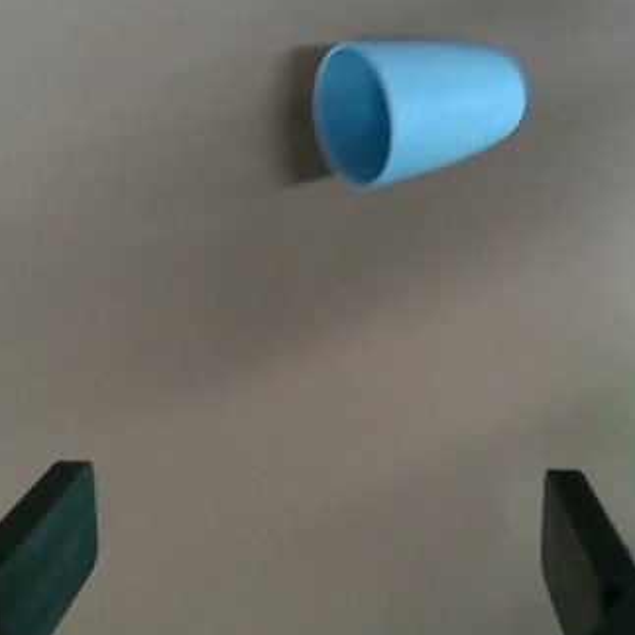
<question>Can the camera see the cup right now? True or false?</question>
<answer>true</answer>
